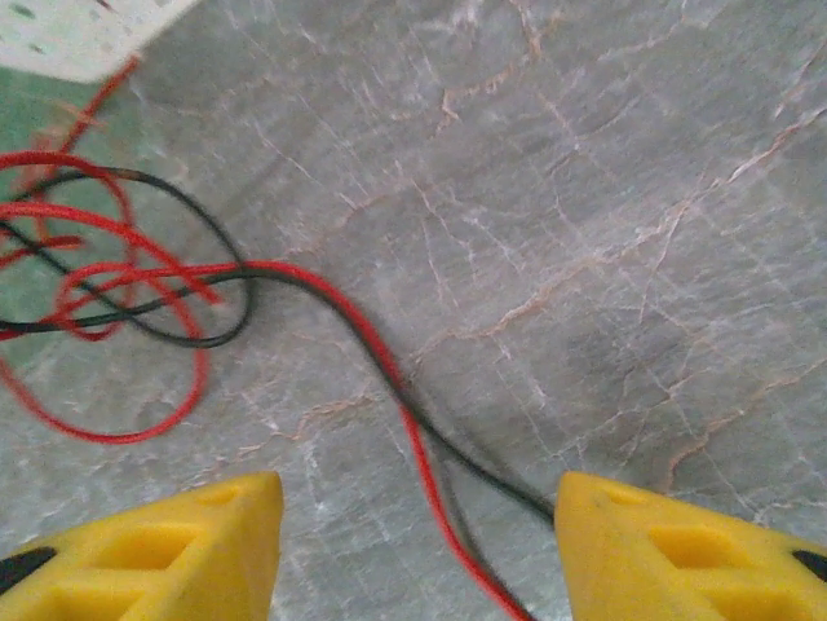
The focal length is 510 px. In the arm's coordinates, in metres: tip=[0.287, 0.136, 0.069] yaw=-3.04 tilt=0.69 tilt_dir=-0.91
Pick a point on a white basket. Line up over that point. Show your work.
White basket: pixel (67, 39)
Spot straight below the gripper: (496, 450)
Offset right in the image: about -0.144 m
Offset up in the image: about 0.140 m
Image right, in the arm's axes = (cos(yaw), sin(yaw)) = (cos(-3.04), sin(-3.04)) = (-0.995, -0.101)
Image up, in the arm's axes = (-sin(yaw), cos(yaw)) = (0.101, -0.995)
Move = offset right * image right + offset up * image up = -0.144 * (-0.995, -0.101) + 0.140 * (0.101, -0.995) = (0.157, -0.125) m
Goal = tip + move = (0.287, 0.136) + (0.157, -0.125) = (0.444, 0.011) m
Distance to move = sqrt(0.157^2 + (-0.125)^2) = 0.201 m
Lined up before moving (within 0.02 m)? 0.201 >= 0.02, so no
